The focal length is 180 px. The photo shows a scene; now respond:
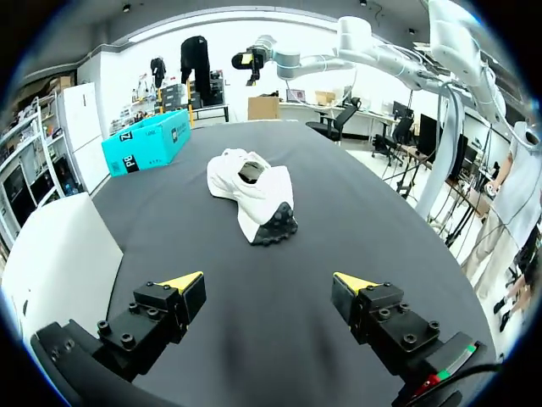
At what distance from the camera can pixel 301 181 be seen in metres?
0.452

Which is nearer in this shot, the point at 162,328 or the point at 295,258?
the point at 162,328

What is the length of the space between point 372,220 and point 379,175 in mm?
2442

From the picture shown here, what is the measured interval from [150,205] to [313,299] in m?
0.398

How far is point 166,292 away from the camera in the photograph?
0.213ft

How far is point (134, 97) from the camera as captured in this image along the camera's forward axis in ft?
7.316

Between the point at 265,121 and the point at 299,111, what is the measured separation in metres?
2.373

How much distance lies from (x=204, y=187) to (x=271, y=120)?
2.910ft

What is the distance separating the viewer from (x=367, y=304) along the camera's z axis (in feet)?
0.201

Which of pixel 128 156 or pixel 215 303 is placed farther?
pixel 128 156

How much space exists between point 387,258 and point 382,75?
4.642 metres

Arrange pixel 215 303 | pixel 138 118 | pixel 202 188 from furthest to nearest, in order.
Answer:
pixel 138 118
pixel 202 188
pixel 215 303

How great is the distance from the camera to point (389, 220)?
0.334 meters

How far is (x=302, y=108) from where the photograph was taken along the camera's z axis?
2.781 meters

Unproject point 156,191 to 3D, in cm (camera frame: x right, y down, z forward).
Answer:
(-30.5, -4.5, 41.2)

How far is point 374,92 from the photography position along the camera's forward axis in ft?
9.688

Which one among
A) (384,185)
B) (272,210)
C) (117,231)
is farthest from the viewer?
(384,185)

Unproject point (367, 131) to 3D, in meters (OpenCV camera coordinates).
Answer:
(2.373, -1.854, 3.555)

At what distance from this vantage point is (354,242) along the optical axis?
0.288 m

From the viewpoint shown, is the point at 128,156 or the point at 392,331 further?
the point at 128,156

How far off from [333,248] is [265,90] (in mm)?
3322

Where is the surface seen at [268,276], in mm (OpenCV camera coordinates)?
(-1, 96, 238)

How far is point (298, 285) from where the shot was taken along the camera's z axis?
228 mm
